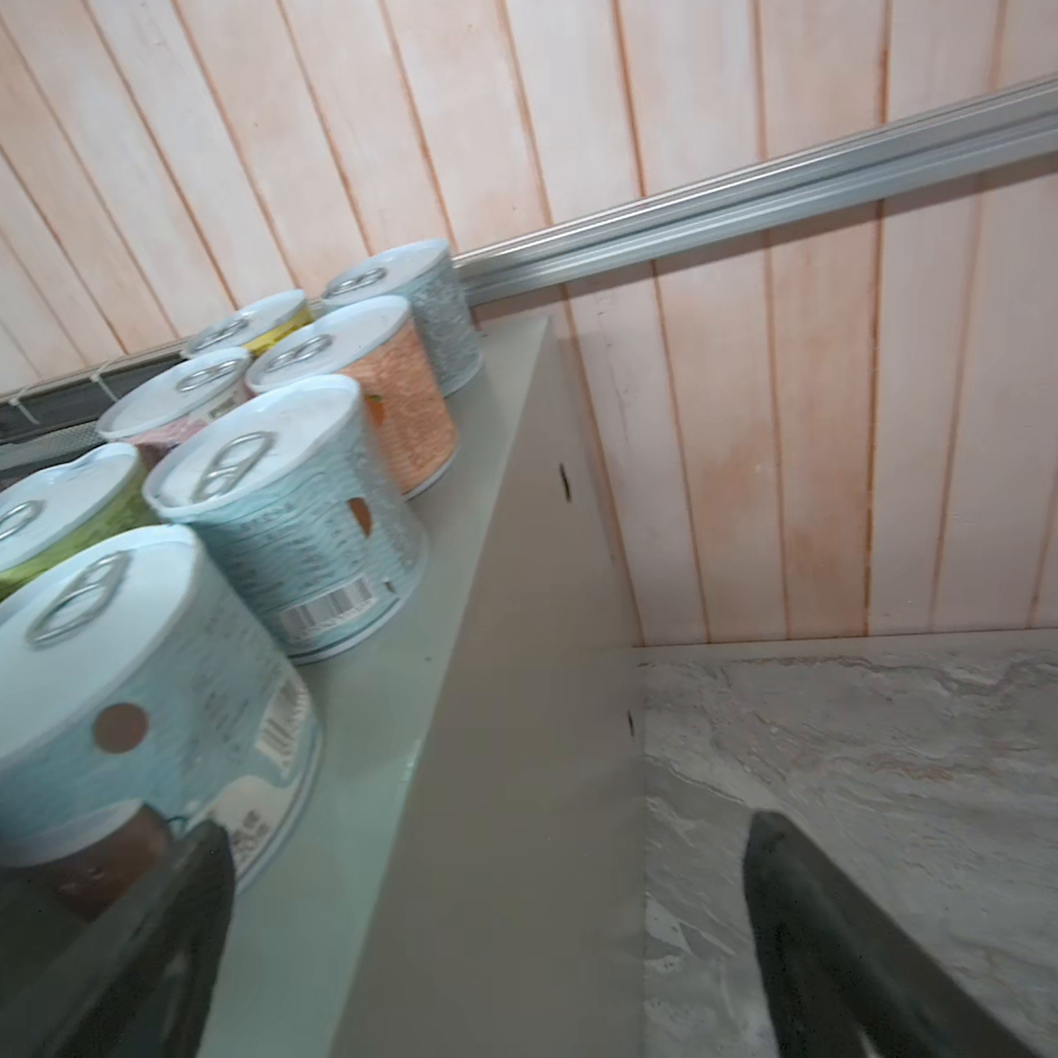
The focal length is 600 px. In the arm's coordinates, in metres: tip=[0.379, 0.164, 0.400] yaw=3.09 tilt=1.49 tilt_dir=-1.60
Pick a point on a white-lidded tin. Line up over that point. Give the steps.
White-lidded tin: at (278, 482)
Spot straight below the gripper: below the picture
Gap right in the picture: about -0.048 m
Gap up in the picture: about 0.095 m
Picture right, in the arm's axes = (cos(yaw), sin(yaw)) = (cos(3.09), sin(3.09)) = (-0.999, 0.052)
Picture up, in the arm's axes = (-sin(yaw), cos(yaw)) = (-0.052, -0.999)
Move = gap right * picture right + gap up * picture up = -0.048 * (-0.999, 0.052) + 0.095 * (-0.052, -0.999) = (0.043, -0.097) m
New position = tip + move = (0.379, 0.164) + (0.043, -0.097) = (0.422, 0.067) m
Distance to move = sqrt(0.043^2 + (-0.097)^2) = 0.106 m
Already lined up (within 0.02 m)? 0.106 >= 0.02, so no
